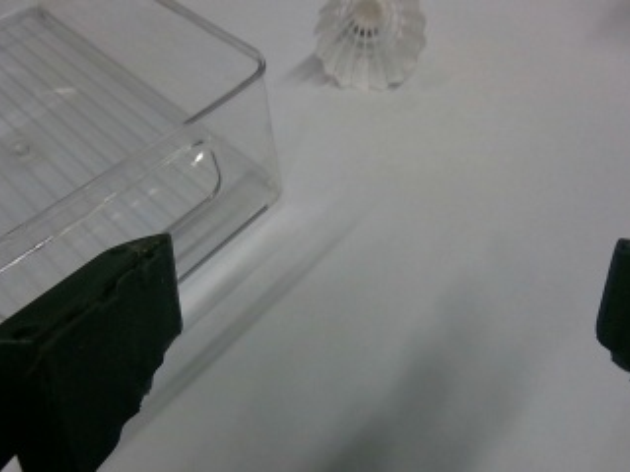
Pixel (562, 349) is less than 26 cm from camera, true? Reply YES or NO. YES
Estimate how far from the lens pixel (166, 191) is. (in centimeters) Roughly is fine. Around 22 cm
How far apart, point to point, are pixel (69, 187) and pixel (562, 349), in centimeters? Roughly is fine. Around 25 cm
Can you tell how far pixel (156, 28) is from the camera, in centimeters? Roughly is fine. Around 30 cm
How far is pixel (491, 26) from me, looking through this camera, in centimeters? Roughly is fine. Around 30 cm
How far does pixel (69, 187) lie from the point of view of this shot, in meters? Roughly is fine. Around 0.23 m
